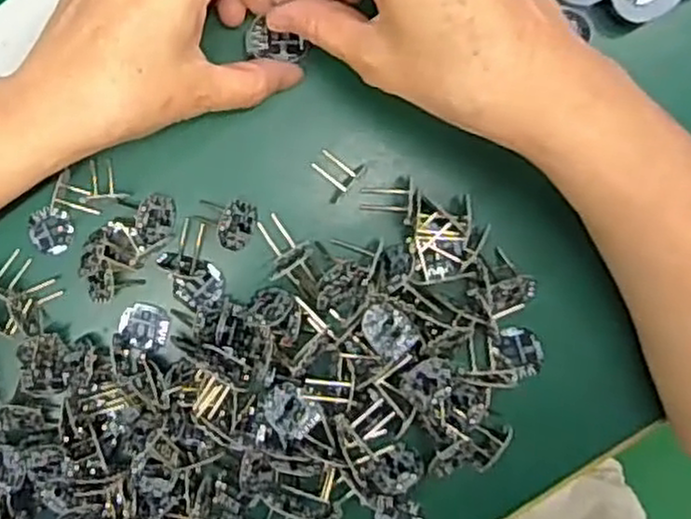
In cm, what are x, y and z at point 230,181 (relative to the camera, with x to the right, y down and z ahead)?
(-5.8, -3.9, 35.9)

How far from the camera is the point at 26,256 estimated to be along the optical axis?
34.4 cm

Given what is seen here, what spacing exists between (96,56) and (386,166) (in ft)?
0.496

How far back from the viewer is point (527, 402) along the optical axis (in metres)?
0.388

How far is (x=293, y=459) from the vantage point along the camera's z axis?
1.139 feet

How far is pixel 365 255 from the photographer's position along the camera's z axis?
0.361 m

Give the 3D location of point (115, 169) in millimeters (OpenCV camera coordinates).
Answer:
(-113, -45, 347)

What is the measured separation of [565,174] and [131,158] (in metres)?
0.187

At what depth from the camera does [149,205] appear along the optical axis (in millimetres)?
343

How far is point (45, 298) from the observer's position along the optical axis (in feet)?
1.134

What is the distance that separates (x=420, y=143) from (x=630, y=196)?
0.098 meters

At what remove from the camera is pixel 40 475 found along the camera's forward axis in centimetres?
33.1

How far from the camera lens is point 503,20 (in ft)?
0.940

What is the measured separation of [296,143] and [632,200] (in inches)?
5.54

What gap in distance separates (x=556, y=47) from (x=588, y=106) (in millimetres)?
25

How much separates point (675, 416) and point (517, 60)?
174 millimetres

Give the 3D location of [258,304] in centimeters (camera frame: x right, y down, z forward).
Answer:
(-4.4, 2.1, 35.4)

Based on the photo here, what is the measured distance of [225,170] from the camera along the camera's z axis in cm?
35.8
